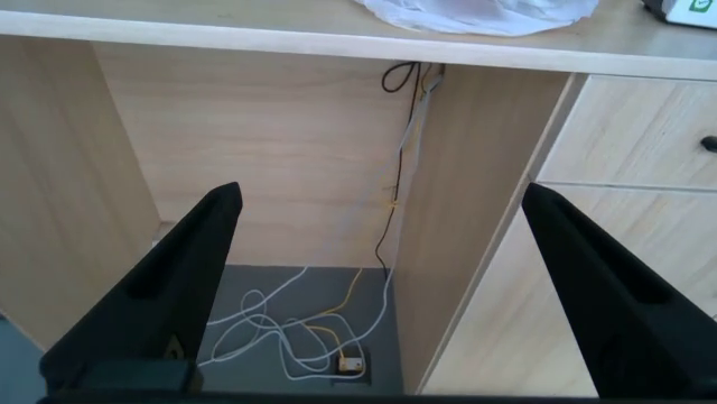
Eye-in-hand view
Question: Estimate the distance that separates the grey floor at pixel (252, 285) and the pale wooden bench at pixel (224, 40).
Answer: Around 103.5 cm

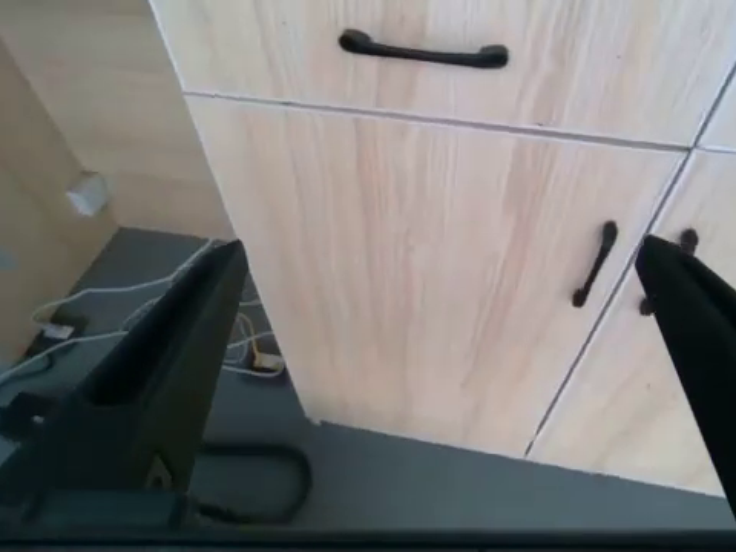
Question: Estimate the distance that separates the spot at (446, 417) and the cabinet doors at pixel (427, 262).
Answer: Around 46.9 cm

